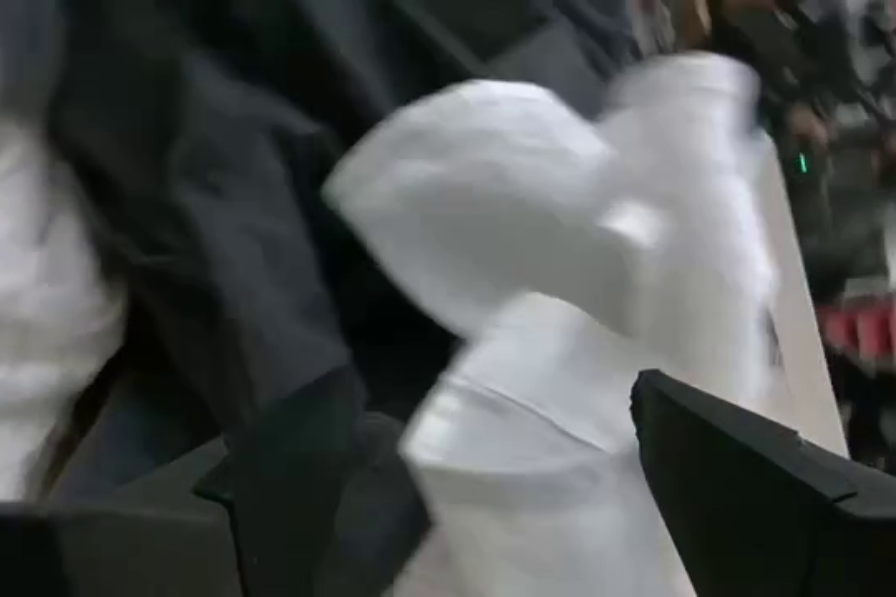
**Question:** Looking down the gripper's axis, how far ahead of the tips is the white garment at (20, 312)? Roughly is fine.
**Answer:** 0.05m

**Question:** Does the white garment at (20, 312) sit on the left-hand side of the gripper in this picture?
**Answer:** Yes

